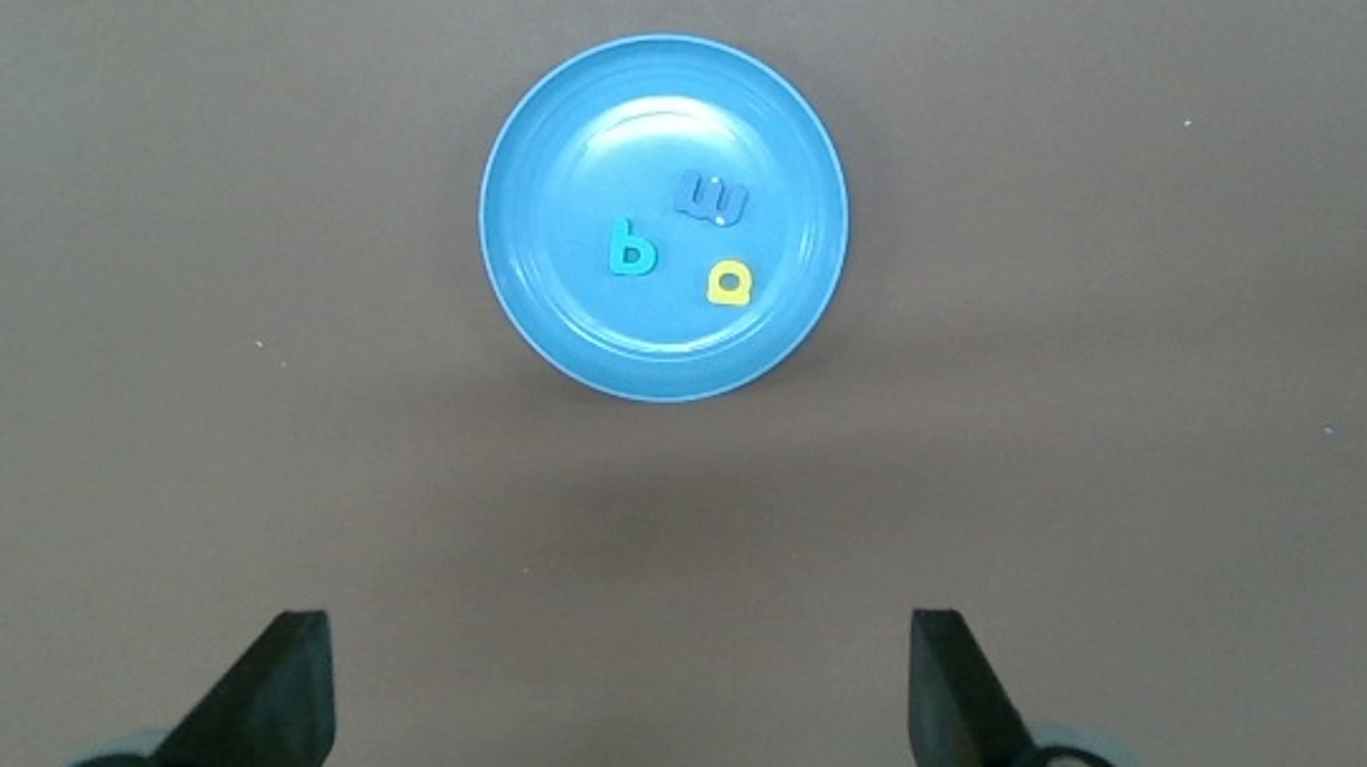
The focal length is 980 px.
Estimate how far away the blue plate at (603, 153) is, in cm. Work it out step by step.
Physical span ≈ 19.9 cm
Edges: (479, 220), (849, 220)
Apparent span = 849 - 479 = 370 px
Distance from the camera = focal length · physical span / apparent span = 980 · 19.9 / 370 = 52.7 cm
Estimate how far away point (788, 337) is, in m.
0.54
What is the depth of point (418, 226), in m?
0.55
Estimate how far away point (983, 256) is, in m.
0.55
